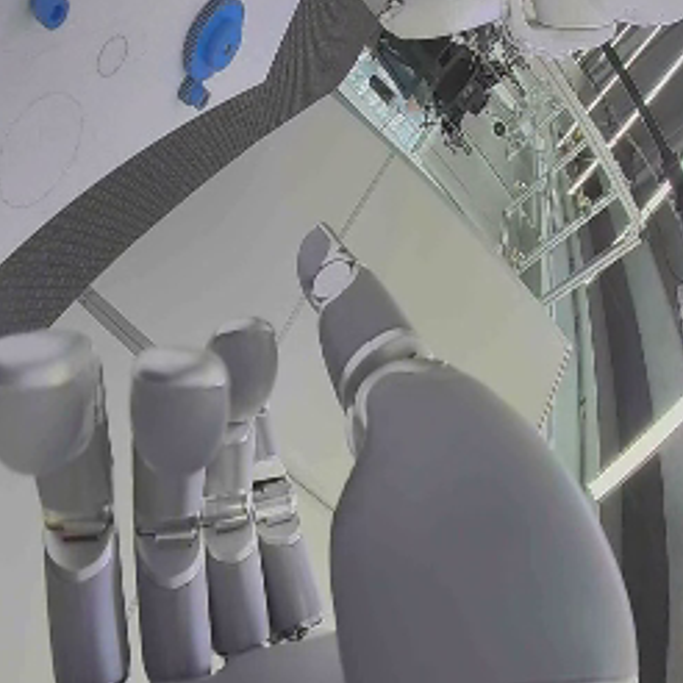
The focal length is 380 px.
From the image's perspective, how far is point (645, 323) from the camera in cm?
189.0

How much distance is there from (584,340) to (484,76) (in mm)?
1377

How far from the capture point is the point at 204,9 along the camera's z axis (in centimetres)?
23.5

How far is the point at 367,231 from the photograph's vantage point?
3.900 feet

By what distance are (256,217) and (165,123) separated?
875 mm

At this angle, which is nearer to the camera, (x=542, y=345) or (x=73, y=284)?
(x=73, y=284)

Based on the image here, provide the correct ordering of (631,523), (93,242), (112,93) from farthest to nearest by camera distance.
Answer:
(631,523) → (93,242) → (112,93)

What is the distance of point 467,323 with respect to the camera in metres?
1.199

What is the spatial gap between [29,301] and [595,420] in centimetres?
231.7

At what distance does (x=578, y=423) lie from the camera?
75.97 inches

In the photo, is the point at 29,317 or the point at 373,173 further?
the point at 373,173

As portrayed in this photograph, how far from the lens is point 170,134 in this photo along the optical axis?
0.318 m

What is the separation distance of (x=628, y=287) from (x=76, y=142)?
285.0 cm

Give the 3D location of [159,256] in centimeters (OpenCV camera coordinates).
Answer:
(-55.3, -22.1, 106.3)

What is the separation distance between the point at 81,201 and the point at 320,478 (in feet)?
3.268

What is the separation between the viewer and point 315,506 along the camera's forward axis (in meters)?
1.121

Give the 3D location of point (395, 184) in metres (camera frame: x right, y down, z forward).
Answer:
(0.179, -0.421, 1.211)

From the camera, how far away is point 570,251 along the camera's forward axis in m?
2.385

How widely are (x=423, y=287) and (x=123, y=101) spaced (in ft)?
3.454

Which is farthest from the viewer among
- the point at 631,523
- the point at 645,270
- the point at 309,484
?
the point at 645,270

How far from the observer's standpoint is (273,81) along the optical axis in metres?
0.456

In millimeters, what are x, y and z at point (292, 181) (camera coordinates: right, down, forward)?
(-153, -414, 1169)

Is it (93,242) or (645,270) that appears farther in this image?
(645,270)
